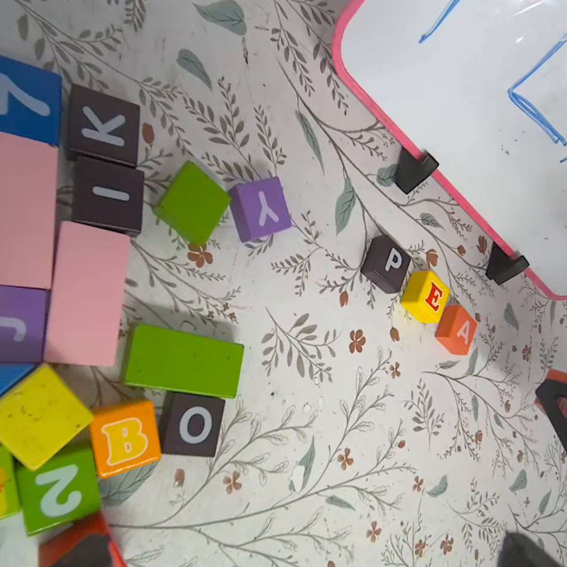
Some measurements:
Prompt: Find the distance between the pink bar near (13, 182) and the camera.
Options: 4.4 centimetres | 8.7 centimetres | 17.3 centimetres
Response: 17.3 centimetres

Prompt: Please estimate the real-world length of the green block near (175, 362), taking its longest visible dimension.
Options: 5.9 centimetres | 4.0 centimetres
Response: 5.9 centimetres

